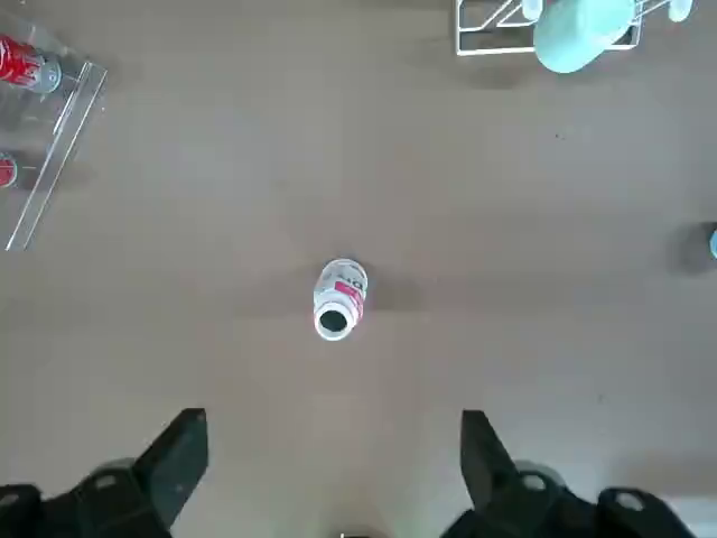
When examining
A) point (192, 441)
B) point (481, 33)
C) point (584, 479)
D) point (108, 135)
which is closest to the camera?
point (192, 441)

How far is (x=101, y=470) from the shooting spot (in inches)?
4.00

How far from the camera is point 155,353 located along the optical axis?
0.66 meters

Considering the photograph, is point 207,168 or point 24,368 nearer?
point 207,168

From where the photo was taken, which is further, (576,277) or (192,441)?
(576,277)

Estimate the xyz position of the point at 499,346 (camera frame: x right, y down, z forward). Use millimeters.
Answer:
(207, 107, 648)

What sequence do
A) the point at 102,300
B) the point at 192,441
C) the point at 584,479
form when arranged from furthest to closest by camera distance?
the point at 584,479, the point at 102,300, the point at 192,441

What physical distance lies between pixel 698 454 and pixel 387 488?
0.49m

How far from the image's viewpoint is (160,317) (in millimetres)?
650

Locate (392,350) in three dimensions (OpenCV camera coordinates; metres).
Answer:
(0.048, 0.112, 0.653)

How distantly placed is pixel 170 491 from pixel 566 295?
2.036 feet

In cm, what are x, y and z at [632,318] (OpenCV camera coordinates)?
(40.0, 6.4, 63.4)

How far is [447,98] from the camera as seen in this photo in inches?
22.57

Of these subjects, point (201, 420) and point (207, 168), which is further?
point (207, 168)

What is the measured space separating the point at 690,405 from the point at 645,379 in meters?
0.09

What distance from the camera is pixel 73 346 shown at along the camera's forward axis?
2.180ft

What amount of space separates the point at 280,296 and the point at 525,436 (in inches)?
17.31

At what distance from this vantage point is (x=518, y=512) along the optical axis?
8.9 cm

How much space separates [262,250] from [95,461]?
1.512 feet

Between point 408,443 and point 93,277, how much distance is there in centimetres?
54.1

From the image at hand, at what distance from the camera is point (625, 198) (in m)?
0.60

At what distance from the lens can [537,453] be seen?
0.69 meters

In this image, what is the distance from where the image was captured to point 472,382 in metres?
0.66
